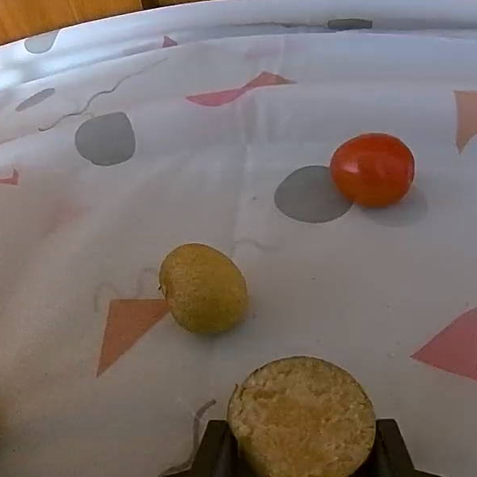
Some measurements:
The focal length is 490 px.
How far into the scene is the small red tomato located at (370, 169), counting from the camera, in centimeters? 16.9 cm
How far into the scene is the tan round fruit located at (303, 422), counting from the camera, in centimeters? 10.5 cm
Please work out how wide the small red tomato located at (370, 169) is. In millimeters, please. 30 mm
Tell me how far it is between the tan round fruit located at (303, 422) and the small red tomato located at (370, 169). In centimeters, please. 10.0 cm
